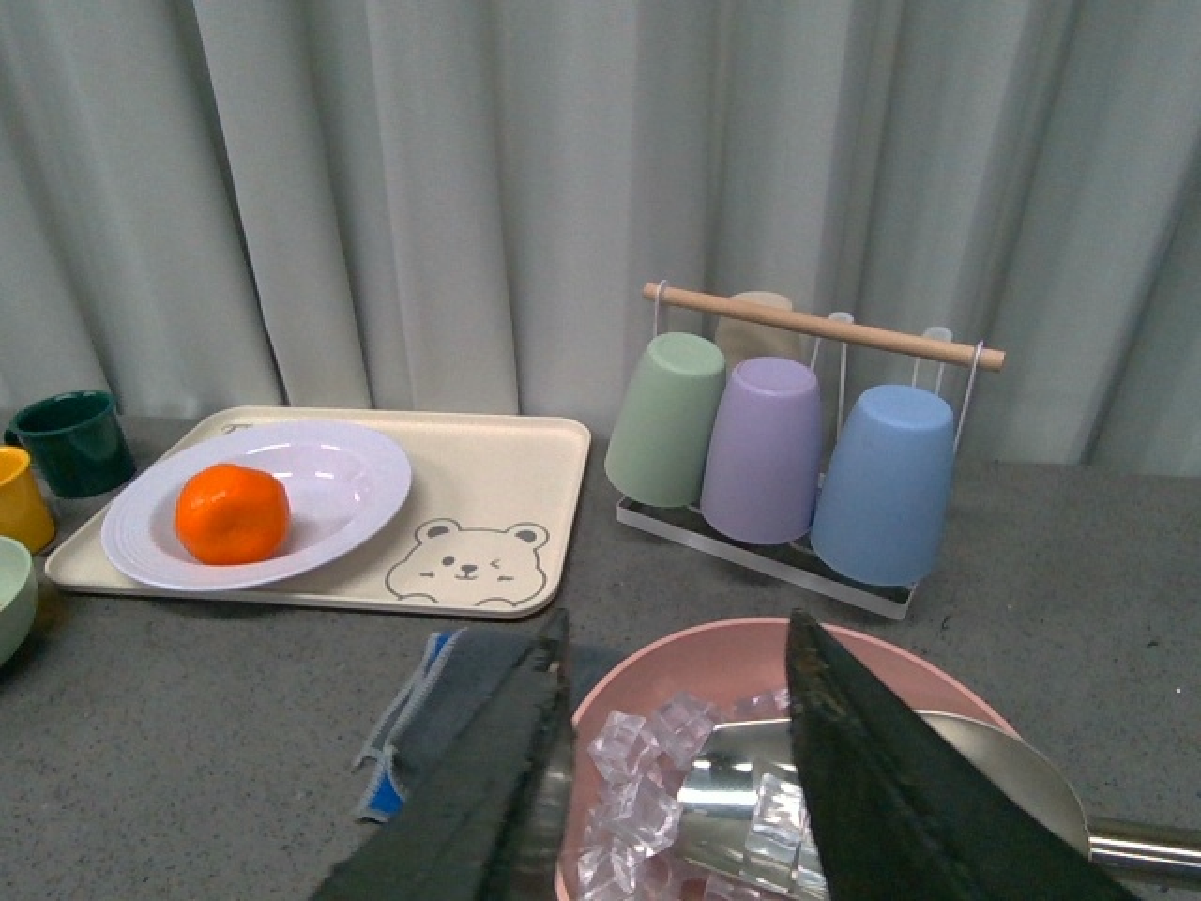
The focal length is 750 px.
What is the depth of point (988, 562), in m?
0.561
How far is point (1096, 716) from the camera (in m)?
0.440
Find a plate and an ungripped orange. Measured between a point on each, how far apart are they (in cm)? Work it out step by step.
Plate: at (344, 473), depth ~ 64.8 cm
Ungripped orange: at (231, 507), depth ~ 51.3 cm
Difference across the image ~ 3.8 cm
Depth difference = 64.8 - 51.3 = 13.5 cm
Straight-line distance = sqrt(difference across the image**2 + depth difference**2) = sqrt(3.8**2 + 13.5**2) = 14.0 cm
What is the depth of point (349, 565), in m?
0.558
